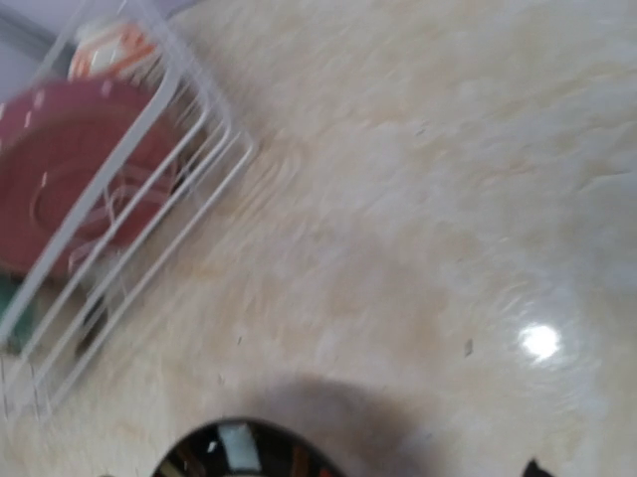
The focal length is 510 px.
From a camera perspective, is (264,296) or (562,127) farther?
(264,296)

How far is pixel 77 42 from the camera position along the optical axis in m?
0.460

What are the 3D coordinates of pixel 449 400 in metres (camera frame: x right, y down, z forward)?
(0.069, 0.082, 0.246)

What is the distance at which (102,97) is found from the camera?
32.5 cm

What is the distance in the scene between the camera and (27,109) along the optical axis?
297 mm

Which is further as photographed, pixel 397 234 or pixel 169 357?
pixel 169 357

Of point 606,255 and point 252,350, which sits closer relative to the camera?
point 606,255

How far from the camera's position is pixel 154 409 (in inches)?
15.19

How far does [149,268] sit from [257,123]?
0.164m

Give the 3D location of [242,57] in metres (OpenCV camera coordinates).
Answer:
(-0.068, -0.175, 0.470)

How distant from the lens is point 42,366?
0.429m

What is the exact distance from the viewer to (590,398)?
0.204 metres

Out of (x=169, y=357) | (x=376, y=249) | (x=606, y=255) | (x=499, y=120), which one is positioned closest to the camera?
(x=606, y=255)

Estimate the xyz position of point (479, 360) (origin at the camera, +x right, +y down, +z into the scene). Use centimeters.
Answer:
(8.3, 6.1, 24.3)

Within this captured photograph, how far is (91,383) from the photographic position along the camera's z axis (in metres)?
0.458

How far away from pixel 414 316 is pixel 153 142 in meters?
0.241

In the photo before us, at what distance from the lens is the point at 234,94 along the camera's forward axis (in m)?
0.456

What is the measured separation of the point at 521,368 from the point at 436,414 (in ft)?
0.163

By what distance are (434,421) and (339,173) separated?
0.173 metres

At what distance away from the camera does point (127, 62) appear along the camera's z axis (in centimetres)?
44.0

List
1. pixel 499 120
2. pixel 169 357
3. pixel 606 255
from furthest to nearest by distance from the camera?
pixel 169 357
pixel 499 120
pixel 606 255

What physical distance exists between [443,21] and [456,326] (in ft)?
0.686

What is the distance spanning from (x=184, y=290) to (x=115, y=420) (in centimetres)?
13.6
